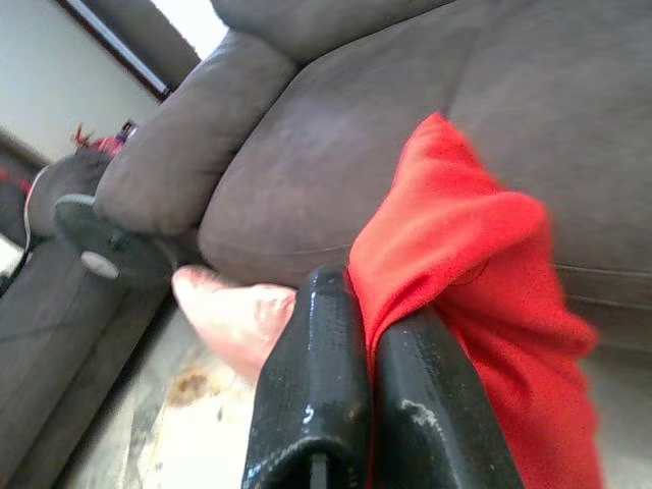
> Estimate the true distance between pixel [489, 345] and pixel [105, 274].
116.0 centimetres
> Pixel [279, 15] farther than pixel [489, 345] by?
81.1 centimetres
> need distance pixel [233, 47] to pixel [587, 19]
75.6 centimetres
